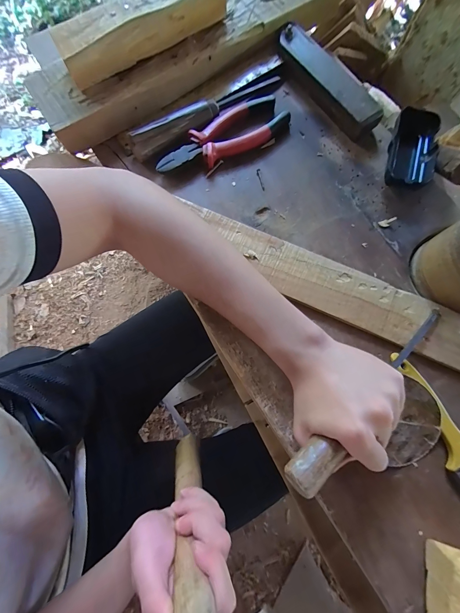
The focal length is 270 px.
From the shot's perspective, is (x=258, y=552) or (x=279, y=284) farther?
(x=258, y=552)

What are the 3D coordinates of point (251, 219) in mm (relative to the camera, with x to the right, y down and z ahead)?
(26, -109, 339)

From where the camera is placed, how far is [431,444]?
27.4 cm

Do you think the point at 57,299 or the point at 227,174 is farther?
the point at 57,299

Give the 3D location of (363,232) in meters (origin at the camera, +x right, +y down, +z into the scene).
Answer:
(0.165, -0.091, 0.333)

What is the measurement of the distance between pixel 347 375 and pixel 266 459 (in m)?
0.371

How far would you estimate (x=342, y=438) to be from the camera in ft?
0.691

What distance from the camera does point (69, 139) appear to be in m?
0.343

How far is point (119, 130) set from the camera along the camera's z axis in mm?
361

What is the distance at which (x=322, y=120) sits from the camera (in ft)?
1.220

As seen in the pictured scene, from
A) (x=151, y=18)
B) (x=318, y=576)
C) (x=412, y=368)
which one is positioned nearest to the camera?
(x=412, y=368)

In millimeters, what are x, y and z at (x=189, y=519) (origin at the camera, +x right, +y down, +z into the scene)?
(-36, 193, 245)

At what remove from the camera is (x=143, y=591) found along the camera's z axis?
20.3 cm

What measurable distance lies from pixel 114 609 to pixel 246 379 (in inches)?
10.45

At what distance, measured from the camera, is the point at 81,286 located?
3.736 ft

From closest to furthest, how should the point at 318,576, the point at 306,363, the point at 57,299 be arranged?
the point at 306,363 < the point at 318,576 < the point at 57,299

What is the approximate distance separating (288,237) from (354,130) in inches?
6.64

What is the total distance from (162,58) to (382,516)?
1.906 ft

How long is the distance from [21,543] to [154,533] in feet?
0.526

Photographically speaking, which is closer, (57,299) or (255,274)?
(255,274)

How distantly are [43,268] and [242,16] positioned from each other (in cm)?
42.4

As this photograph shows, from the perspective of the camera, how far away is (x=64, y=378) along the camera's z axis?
41.1 centimetres

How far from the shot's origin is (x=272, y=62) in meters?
0.381
